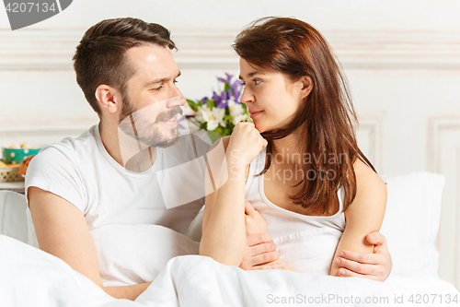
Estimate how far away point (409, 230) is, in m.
2.30
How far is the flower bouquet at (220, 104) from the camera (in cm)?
231.4
